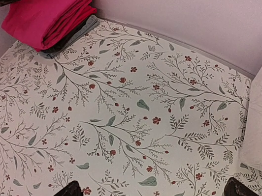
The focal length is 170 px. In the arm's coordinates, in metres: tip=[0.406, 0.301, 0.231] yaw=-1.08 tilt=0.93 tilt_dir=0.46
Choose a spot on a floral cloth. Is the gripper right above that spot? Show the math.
Floral cloth: at (140, 116)
Spot straight below the gripper: (148, 188)
Offset right in the image ~ -0.015 m
Offset up in the image ~ 0.146 m
Image right, in the arm's axes = (cos(yaw), sin(yaw)) = (cos(-1.08), sin(-1.08)) = (0.471, -0.882)
Image up, in the arm's axes = (-sin(yaw), cos(yaw)) = (0.882, 0.471)
Move = offset right * image right + offset up * image up = -0.015 * (0.471, -0.882) + 0.146 * (0.882, 0.471) = (0.122, 0.082) m
New position = tip + move = (0.406, 0.301) + (0.122, 0.082) = (0.528, 0.383) m
Length of the move = sqrt(0.122**2 + 0.082**2) = 0.147 m
Lined up (within 0.02 m)? 0.147 >= 0.02, so no
